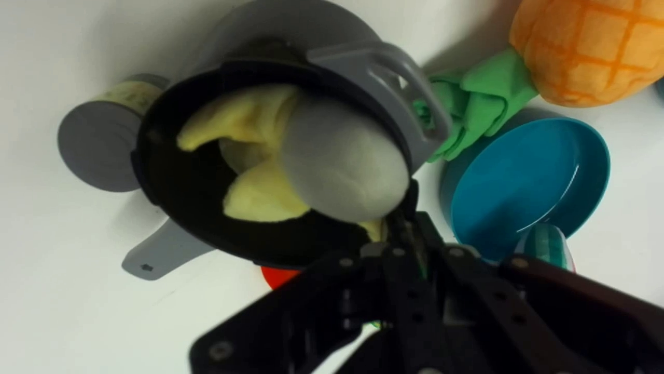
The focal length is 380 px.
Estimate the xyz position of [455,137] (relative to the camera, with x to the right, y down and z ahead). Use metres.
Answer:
(0.071, -0.029, 0.221)

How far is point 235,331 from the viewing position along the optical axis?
0.09 m

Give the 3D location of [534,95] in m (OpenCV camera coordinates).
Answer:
(0.115, -0.053, 0.218)

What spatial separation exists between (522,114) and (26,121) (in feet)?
0.99

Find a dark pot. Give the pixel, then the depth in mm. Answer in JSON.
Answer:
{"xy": [177, 182], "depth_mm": 165}

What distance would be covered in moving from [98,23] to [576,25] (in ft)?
0.77

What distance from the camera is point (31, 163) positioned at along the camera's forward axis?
228 mm

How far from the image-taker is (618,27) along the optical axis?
165mm

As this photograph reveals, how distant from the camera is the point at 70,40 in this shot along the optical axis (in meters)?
0.20

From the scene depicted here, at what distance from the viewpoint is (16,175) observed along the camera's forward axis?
229 mm

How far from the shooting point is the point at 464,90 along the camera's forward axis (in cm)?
21.0

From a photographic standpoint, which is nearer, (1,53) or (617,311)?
(617,311)

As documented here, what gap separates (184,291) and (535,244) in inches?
10.01

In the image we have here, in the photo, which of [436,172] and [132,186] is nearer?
[132,186]

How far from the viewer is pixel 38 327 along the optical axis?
0.28 metres

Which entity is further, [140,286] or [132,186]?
[140,286]

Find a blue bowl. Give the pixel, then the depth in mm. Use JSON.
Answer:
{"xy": [529, 176], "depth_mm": 283}

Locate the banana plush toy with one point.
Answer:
(267, 195)

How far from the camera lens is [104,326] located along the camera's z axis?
0.959 ft

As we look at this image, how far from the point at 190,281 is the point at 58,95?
0.15 meters
